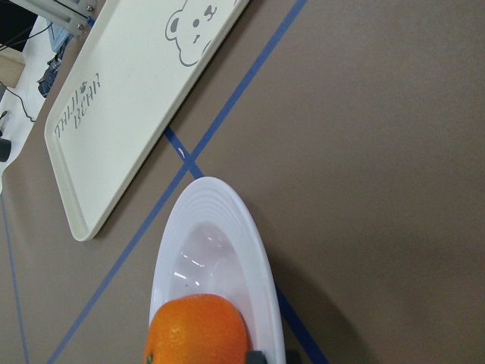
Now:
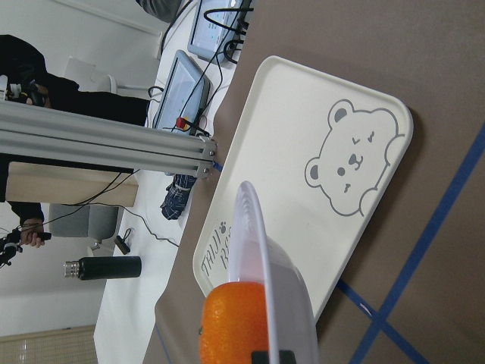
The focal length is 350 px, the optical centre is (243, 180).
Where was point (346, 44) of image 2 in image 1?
out of view
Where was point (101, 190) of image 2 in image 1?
out of view
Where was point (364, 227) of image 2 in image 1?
[197, 72]
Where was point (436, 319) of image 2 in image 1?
[231, 154]
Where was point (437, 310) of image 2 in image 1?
[234, 146]
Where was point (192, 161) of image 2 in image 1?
[65, 9]
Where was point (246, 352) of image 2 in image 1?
out of view
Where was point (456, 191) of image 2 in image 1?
[277, 36]
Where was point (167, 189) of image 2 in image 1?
[49, 63]
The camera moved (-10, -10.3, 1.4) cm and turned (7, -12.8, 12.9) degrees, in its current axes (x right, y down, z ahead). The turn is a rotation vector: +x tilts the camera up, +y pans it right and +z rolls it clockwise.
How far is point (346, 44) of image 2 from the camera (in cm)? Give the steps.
Same point in image 1: out of view, so can't triangulate
Depth ≈ 38.9 cm
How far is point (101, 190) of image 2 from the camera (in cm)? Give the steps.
Same point in image 1: out of view, so can't triangulate
Depth ≈ 119.8 cm
